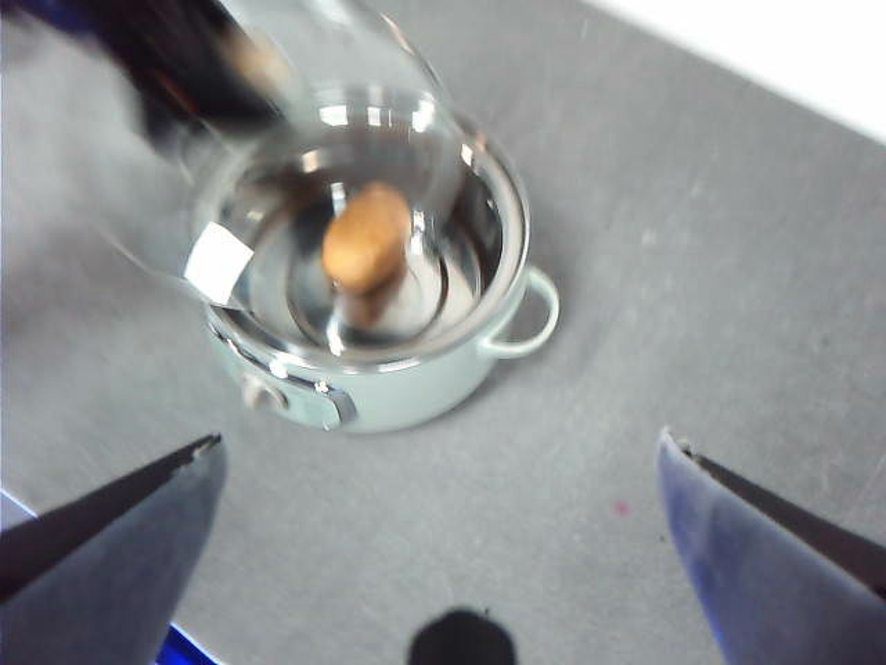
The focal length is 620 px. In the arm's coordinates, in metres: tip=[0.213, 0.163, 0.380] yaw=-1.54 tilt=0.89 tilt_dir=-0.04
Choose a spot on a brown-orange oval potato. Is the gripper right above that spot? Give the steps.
Brown-orange oval potato: at (367, 238)
Going straight down, the gripper lands at: (402, 614)
Gap right in the image ~ -0.042 m
Gap up in the image ~ 0.242 m
Image right, in the arm's axes = (cos(yaw), sin(yaw)) = (cos(-1.54), sin(-1.54)) = (0.031, -1.000)
Image up, in the arm's axes = (-sin(yaw), cos(yaw)) = (1.000, 0.031)
Move = gap right * image right + gap up * image up = -0.042 * (0.031, -1.000) + 0.242 * (1.000, 0.031) = (0.241, 0.050) m
Target = tip + move = (0.213, 0.163) + (0.241, 0.050) = (0.454, 0.213) m
Distance to move = sqrt(0.241**2 + 0.050**2) = 0.246 m
Lined up (within 0.02 m)? 0.246 >= 0.02, so no
